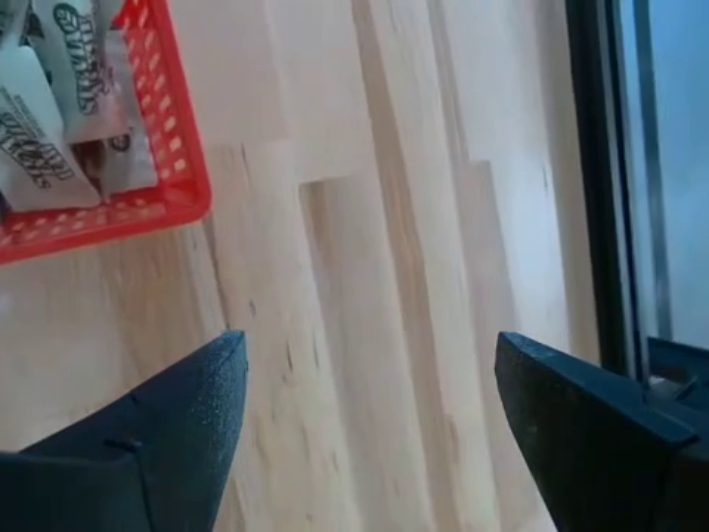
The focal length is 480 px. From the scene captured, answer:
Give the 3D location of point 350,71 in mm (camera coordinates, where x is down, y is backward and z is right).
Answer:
(-94, -233, -2)

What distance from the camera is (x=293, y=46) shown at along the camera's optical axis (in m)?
0.220

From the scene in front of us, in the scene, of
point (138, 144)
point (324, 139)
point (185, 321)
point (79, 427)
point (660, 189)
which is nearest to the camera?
point (79, 427)

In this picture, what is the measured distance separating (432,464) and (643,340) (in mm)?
161

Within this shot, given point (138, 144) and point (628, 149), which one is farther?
point (628, 149)

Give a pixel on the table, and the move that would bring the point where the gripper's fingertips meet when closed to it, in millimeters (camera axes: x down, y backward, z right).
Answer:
(362,399), offset (51, -140, -2)

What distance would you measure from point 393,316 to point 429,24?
15.3 cm

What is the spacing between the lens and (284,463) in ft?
0.764

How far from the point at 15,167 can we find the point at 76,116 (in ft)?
0.096

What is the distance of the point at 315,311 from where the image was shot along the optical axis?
234 millimetres

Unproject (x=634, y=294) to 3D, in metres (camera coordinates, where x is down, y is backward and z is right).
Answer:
(0.018, -0.305, 0.174)

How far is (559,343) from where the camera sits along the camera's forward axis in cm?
30.5

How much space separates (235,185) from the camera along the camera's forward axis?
0.213 m

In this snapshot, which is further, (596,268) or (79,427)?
(596,268)

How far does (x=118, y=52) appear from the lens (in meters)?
0.165

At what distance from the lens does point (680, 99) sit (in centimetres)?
166.9

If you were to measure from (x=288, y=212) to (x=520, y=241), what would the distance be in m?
0.142

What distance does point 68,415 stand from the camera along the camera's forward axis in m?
0.191
